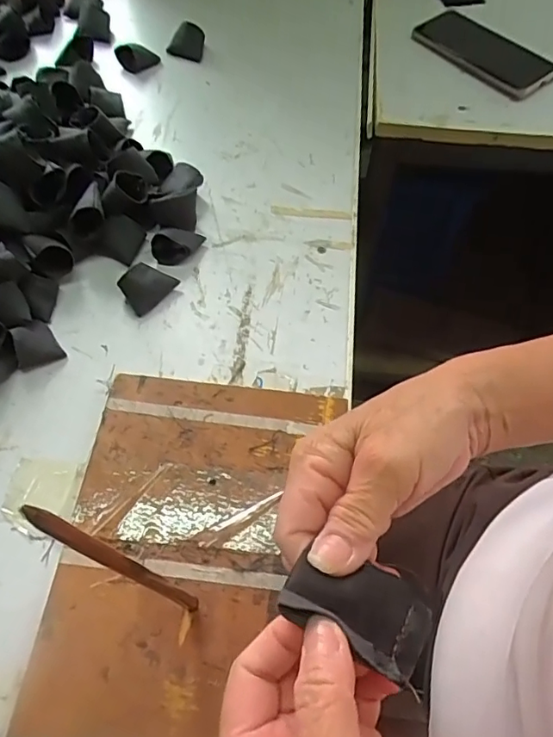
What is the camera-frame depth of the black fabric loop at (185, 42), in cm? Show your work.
Opposite edges: (192, 22), (182, 59)
True size across the line of sight ≈ 4.3 cm
Apparent size = √((192 - 182)² + (59 - 22)²) = 38 px
Focal length ≈ 530 px
Distance = focal length × true size / apparent size = 530 × 4.3 / 38 = 60.0 cm
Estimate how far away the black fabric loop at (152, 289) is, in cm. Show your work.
Opposite edges: (136, 316), (176, 278)
True size across the line of sight ≈ 4.5 cm
Apparent size = √((176 - 136)² + (316 - 278)²) = 55 px
Distance = focal length × true size / apparent size = 530 × 4.5 / 55 = 43.4 cm
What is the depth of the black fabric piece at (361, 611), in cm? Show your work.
Opposite edges: (294, 564), (426, 647)
True size across the line of sight ≈ 6.0 cm
Apparent size = √((426 - 294)² + (647 - 564)²) = 156 px
Distance = focal length × true size / apparent size = 530 × 6.0 / 156 = 20.4 cm
